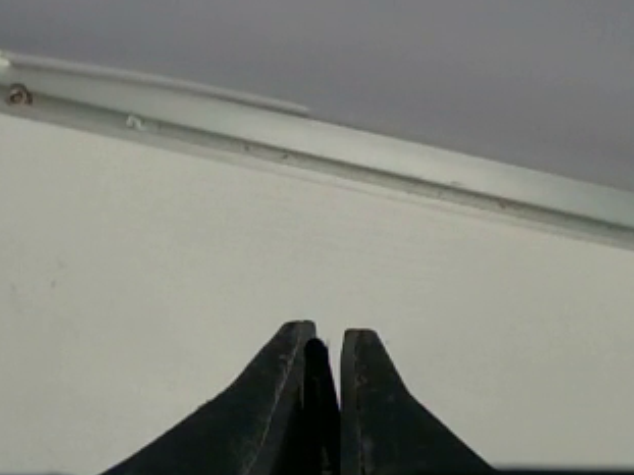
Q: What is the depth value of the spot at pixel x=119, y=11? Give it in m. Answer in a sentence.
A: The distance from the camera to the spot at pixel x=119, y=11 is 0.384 meters.
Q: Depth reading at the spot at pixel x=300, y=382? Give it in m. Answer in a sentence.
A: The estimated depth of the spot at pixel x=300, y=382 from the camera is 0.125 meters.
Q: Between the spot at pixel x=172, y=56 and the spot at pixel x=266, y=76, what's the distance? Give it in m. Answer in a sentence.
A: Measured in 3D, the distance from the spot at pixel x=172, y=56 to the spot at pixel x=266, y=76 is 0.049 meters.
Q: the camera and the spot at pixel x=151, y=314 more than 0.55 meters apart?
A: No.
